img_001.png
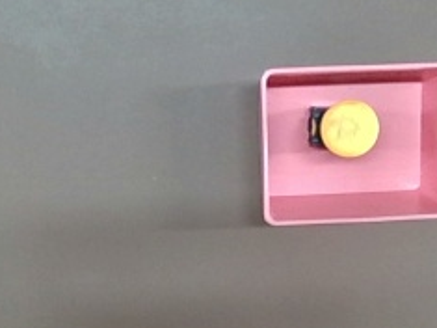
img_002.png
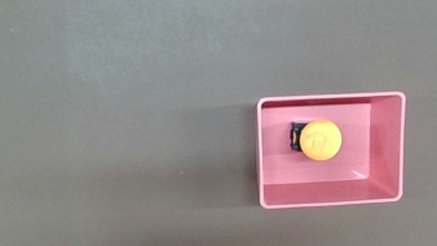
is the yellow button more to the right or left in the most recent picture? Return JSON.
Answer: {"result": "right"}
